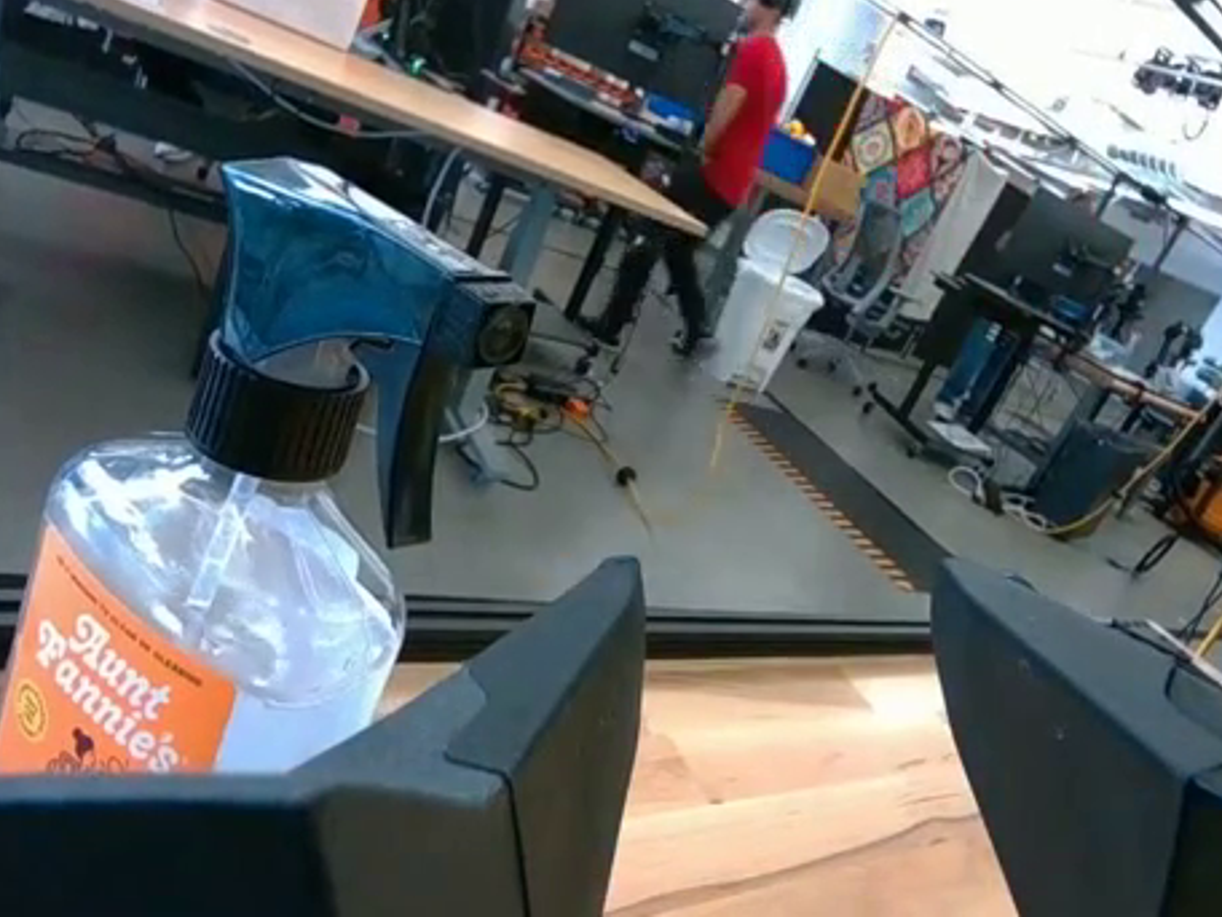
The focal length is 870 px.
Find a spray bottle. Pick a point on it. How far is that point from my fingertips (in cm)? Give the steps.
Where the fingertips would meet: pixel (793, 595), depth ≈ 11.0 cm
Spray bottle: pixel (207, 644), depth ≈ 17.1 cm
Forward = object depth − fingertip depth = 17.1 − 11.0 = 6.1 cm
Right of the fingertips ≈ -11.0 cm
Down from the fingertips ≈ 2.1 cm
Straight-line distance = √(forward² + right² + down²) = √(6.1² + (-11.0)² + 2.1²) = 12.8 cm
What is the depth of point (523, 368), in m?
3.292
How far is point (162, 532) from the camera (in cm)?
17.4
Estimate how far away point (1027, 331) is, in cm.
474.8
